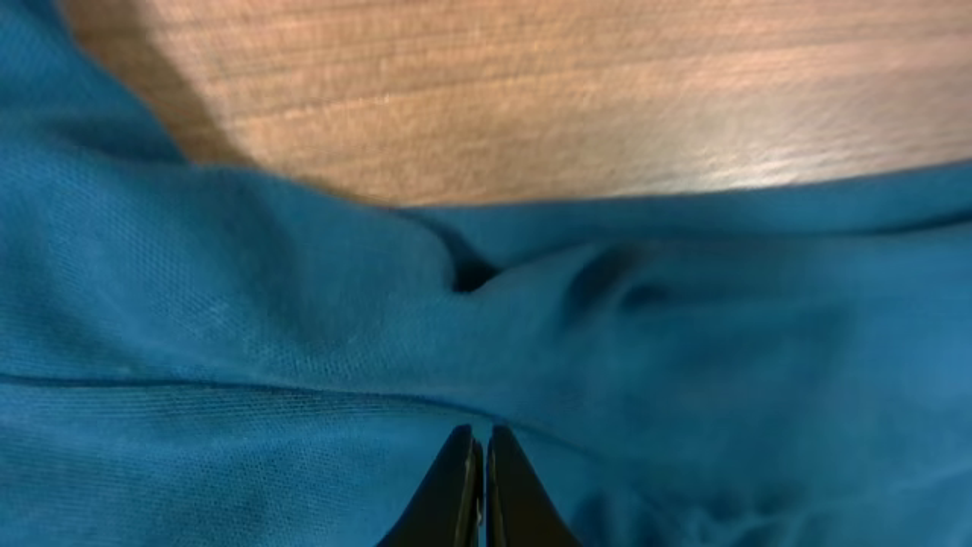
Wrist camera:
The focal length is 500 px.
Q1. How far does the TCP still need to travel forward to reach the level of the blue fabric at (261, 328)?
a: 6.9 centimeters b: 3.4 centimeters
A1. b

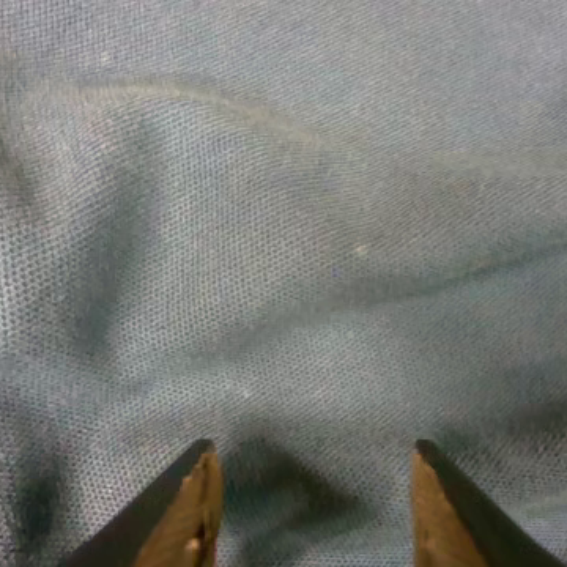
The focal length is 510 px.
Q2. How far does the TCP still need to travel forward to reach the level of the blue fabric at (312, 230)?
a: 4.7 centimeters b: 6.6 centimeters c: 3.3 centimeters d: 9.3 centimeters
A2. a

